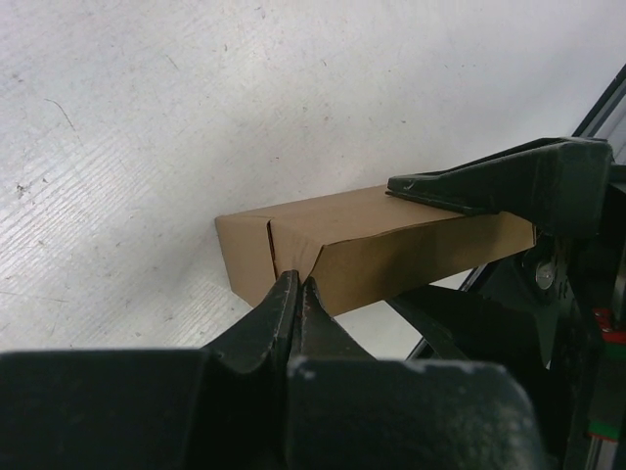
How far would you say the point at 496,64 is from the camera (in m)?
0.355

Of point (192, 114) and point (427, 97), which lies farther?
point (427, 97)

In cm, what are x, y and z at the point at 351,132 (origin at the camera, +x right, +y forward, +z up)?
(3.0, 28.8, 8.0)

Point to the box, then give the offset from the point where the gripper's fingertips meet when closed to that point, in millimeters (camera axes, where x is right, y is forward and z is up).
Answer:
(391, 245), offset (41, 24, 14)

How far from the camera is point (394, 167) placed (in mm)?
307

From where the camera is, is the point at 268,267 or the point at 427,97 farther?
the point at 427,97

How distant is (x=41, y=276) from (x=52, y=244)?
0.059 ft

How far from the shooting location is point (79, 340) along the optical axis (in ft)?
0.698

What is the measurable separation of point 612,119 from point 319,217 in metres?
0.451

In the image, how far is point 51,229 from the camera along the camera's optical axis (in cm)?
20.5

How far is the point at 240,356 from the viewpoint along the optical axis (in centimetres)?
7.2

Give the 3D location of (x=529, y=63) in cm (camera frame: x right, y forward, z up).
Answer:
(21.7, 37.7, 17.4)

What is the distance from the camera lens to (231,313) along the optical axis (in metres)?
0.252

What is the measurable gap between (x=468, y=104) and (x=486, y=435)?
0.363 m

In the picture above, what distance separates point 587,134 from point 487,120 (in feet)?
0.530

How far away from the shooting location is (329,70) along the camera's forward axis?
0.277 m

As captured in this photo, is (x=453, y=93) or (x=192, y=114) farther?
(x=453, y=93)

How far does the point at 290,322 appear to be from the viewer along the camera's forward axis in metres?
0.096
